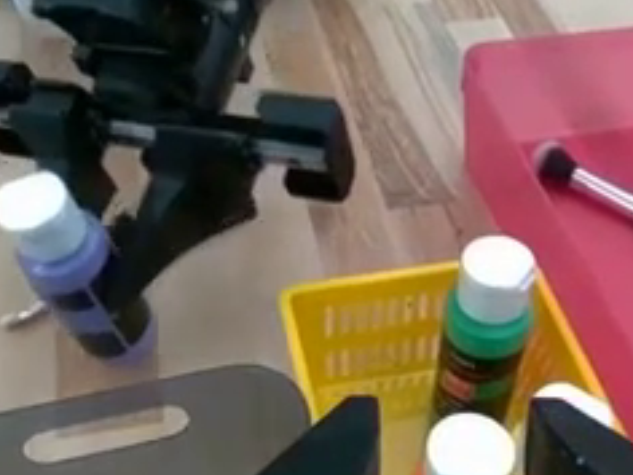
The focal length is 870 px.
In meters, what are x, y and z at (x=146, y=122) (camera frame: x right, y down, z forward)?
(-0.071, -0.049, 0.379)

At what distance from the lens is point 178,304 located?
1.438 ft

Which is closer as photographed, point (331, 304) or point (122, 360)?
point (331, 304)

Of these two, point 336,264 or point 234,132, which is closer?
point 234,132

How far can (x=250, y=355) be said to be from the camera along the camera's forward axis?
416 mm

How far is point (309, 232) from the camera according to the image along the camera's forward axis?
1.560 ft

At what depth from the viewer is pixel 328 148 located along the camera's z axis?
0.355 meters

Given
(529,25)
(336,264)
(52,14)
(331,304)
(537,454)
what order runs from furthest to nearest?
1. (529,25)
2. (336,264)
3. (331,304)
4. (52,14)
5. (537,454)

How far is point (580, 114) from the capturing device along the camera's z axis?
1.731 ft

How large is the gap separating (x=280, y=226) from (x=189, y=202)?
0.115 m

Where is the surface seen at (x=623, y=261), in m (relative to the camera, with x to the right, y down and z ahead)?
(0.166, 0.013, 0.460)

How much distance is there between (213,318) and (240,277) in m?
0.030

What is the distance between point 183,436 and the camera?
0.324 meters

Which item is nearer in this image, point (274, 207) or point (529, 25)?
point (274, 207)

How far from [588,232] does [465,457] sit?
0.252 metres

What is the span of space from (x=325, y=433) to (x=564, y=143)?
47.0 cm

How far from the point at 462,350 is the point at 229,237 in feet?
0.590

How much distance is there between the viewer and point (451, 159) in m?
0.522

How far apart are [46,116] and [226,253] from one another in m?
0.125

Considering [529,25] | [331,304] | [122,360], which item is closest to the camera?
[331,304]

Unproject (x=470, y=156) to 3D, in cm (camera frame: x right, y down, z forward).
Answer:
(9.0, -4.7, 50.6)

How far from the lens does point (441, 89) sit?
57.2 centimetres

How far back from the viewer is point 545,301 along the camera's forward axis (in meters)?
0.354
